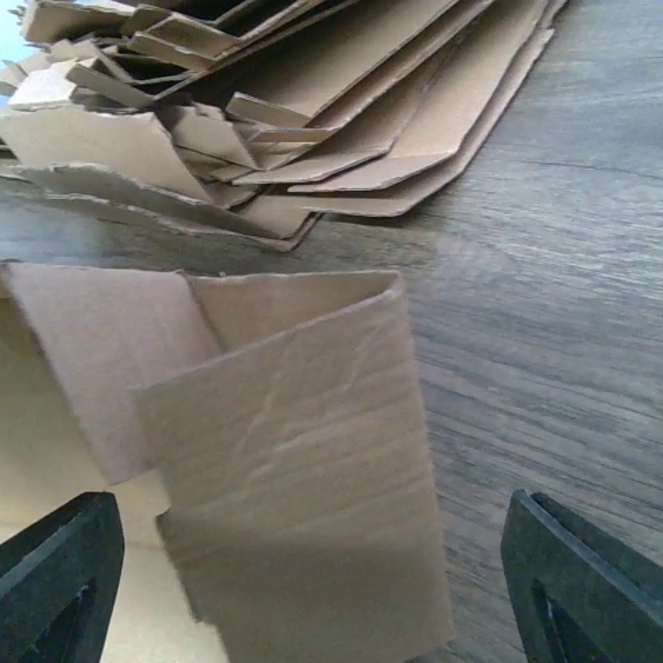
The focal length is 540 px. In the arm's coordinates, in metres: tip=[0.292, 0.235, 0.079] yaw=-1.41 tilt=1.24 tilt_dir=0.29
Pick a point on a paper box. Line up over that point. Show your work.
Paper box: pixel (245, 408)
Going straight down, the gripper lands at: (311, 526)
Gap right in the image ≈ -0.001 m
Gap up in the image ≈ 0.007 m
Image right, in the arm's axes = (cos(yaw), sin(yaw)) = (cos(-1.41), sin(-1.41)) = (0.160, -0.987)
Image up, in the arm's axes = (-sin(yaw), cos(yaw)) = (0.987, 0.160)
Move = gap right × image right + gap up × image up = -0.001 × (0.160, -0.987) + 0.007 × (0.987, 0.160) = (0.007, 0.002) m
Goal = tip + move = (0.292, 0.235) + (0.007, 0.002) = (0.299, 0.237) m
Distance to move = √(0.007² + 0.002²) = 0.007 m
Lined up before the move (within 0.02 m)? 0.007 < 0.02, so yes
